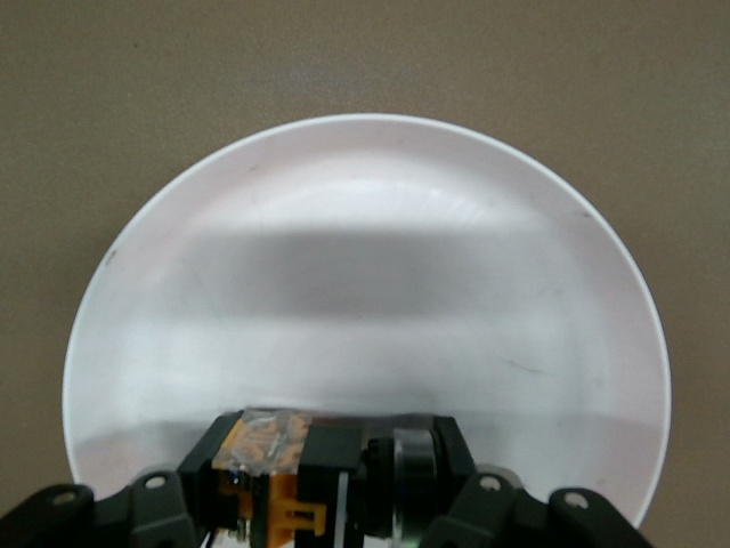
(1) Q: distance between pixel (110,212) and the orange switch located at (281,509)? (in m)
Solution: That's roughly 0.104 meters.
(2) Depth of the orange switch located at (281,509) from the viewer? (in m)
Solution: I'd estimate 0.114 meters.
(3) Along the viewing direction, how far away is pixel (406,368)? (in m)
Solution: Somewhere near 0.147 meters.
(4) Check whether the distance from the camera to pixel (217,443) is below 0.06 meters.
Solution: no
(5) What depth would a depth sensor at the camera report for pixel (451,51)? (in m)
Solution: 0.136 meters.
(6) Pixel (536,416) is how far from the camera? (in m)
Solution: Depth: 0.149 meters.
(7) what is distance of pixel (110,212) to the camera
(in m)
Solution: 0.140 meters from the camera.
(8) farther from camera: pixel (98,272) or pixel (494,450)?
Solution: Pixel (494,450) is deeper.
